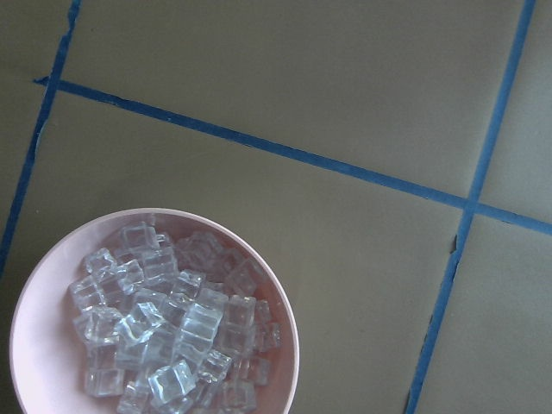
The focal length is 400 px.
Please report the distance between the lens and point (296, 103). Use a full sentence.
The range from the camera to point (296, 103) is 0.370 m.
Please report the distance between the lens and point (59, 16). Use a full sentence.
The range from the camera to point (59, 16) is 0.374 m.
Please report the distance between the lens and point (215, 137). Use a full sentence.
The range from the camera to point (215, 137) is 0.372 m.
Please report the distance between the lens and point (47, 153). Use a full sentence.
The range from the camera to point (47, 153) is 0.375 m.
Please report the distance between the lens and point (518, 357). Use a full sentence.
The range from the camera to point (518, 357) is 0.369 m.
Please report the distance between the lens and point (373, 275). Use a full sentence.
The range from the camera to point (373, 275) is 0.370 m.
